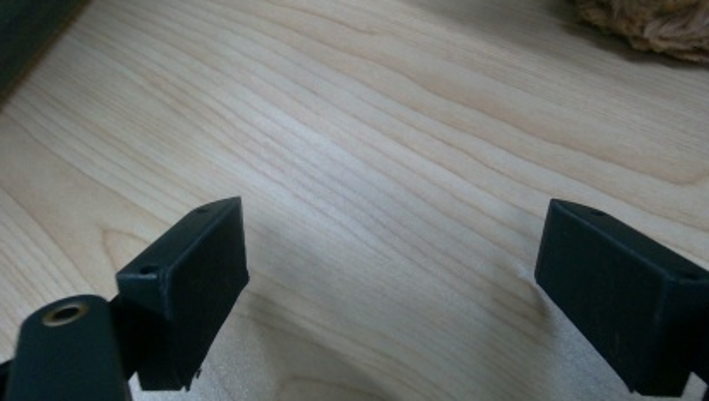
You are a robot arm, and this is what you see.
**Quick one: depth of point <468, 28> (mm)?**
164

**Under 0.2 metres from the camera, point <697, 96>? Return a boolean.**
True

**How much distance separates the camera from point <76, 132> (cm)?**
14.4

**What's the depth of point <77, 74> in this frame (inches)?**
6.3

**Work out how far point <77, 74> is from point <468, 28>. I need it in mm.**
172

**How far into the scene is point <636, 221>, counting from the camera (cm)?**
11.4

